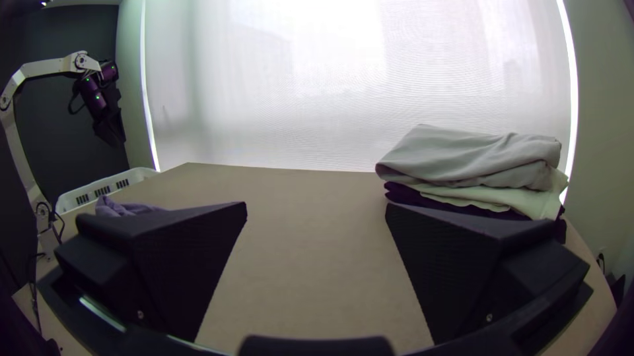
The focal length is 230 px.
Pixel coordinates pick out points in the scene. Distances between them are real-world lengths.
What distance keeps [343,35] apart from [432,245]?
24.09 inches

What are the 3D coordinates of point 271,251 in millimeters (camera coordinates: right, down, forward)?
(-66, 145, 300)

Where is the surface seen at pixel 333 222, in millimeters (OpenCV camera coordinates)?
(26, 119, 364)

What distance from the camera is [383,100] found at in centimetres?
57.5

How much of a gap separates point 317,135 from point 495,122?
521 millimetres

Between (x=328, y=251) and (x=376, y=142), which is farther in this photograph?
(x=376, y=142)

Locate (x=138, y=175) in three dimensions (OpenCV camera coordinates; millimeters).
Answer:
(-965, 130, 936)

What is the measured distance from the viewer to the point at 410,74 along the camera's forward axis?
1.742 feet

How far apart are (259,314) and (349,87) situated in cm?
56.0

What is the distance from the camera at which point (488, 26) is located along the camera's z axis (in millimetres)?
406

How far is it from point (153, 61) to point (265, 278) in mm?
1239

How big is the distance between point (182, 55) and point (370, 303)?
1079 millimetres

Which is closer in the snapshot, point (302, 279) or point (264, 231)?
point (302, 279)

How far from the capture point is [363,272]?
0.241 m

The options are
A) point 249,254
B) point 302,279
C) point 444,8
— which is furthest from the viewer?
point 444,8

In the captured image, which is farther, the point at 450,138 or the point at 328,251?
the point at 450,138

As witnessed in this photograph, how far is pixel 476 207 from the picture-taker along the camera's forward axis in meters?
0.233

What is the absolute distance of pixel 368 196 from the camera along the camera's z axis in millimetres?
437

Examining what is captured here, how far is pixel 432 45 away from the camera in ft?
1.595

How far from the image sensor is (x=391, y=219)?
0.103 meters

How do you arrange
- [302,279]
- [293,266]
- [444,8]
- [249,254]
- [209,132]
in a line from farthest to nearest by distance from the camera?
[209,132]
[444,8]
[249,254]
[293,266]
[302,279]

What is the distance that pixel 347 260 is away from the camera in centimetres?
26.7

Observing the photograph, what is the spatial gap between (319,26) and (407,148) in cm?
43.7
